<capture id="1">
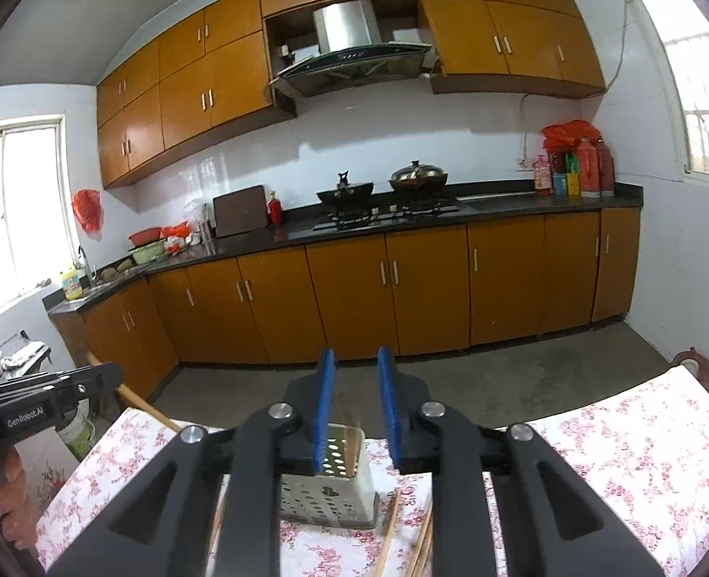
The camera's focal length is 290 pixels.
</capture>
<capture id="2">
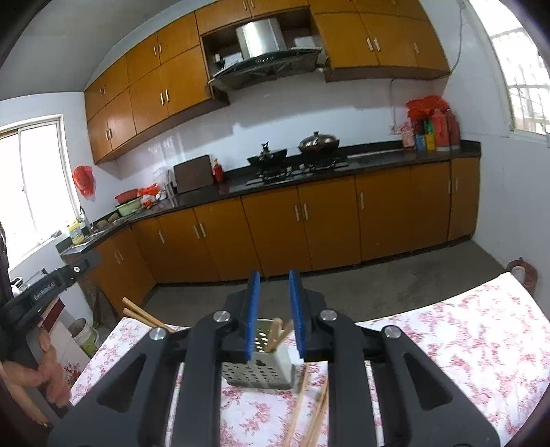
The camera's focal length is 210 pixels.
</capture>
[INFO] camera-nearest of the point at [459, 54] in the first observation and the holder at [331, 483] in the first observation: holder at [331, 483] in the first observation
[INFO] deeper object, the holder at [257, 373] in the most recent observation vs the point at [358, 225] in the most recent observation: point at [358, 225] in the most recent observation
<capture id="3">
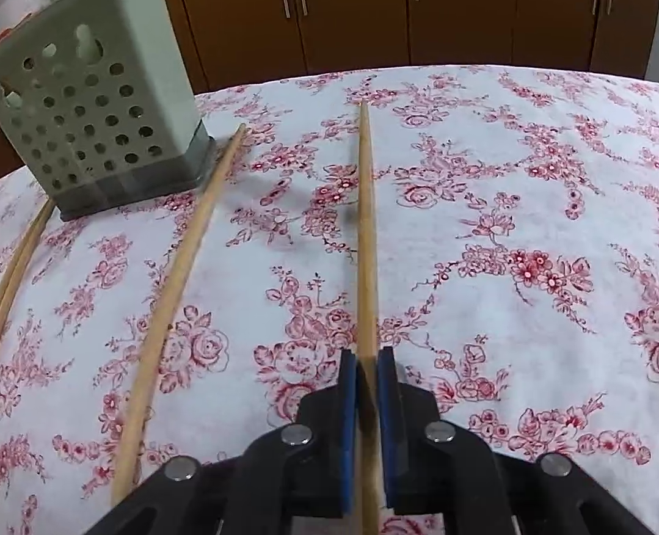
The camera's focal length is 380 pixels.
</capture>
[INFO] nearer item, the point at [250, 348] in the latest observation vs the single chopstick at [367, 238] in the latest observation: point at [250, 348] in the latest observation
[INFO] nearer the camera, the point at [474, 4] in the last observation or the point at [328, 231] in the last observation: point at [328, 231] in the last observation
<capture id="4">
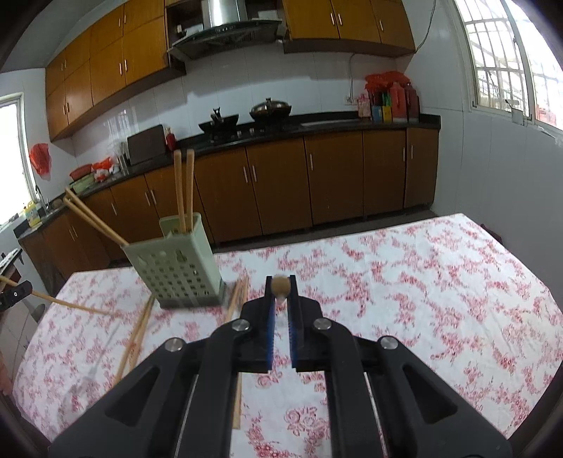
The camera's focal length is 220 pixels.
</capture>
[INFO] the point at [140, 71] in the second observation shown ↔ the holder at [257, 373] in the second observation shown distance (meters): 2.2
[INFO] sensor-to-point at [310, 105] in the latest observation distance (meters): 1.7
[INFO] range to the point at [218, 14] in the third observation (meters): 1.0
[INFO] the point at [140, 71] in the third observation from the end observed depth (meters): 1.2
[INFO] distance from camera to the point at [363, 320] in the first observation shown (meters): 1.5
